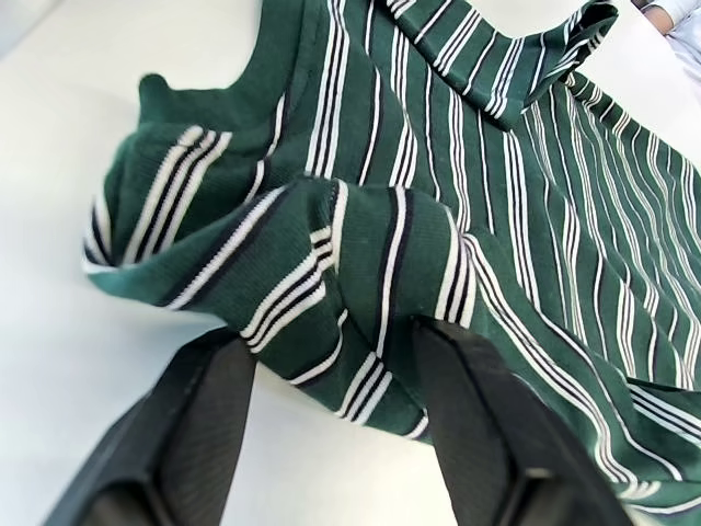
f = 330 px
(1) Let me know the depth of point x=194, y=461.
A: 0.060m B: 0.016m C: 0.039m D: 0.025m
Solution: A
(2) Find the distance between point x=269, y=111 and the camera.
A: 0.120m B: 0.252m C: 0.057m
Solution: A
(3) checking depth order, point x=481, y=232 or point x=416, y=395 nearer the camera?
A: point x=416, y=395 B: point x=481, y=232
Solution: A
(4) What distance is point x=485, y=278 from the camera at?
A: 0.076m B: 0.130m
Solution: B
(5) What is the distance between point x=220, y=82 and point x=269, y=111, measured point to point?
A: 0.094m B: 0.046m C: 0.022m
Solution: C
